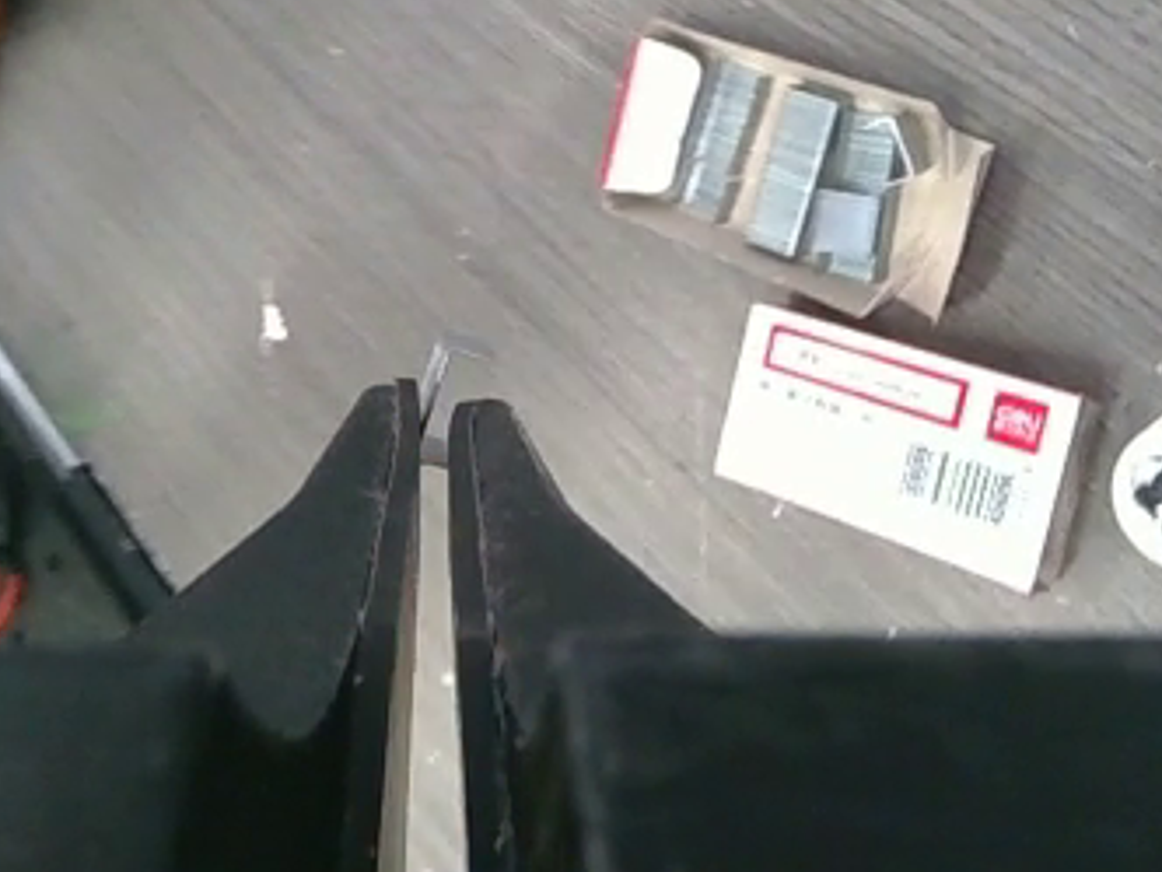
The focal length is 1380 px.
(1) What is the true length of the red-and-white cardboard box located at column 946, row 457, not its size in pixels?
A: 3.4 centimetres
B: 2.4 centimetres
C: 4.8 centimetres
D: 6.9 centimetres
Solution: D
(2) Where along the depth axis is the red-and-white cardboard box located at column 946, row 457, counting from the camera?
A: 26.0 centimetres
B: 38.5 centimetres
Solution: A
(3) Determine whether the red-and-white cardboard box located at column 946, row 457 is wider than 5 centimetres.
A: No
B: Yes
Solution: A
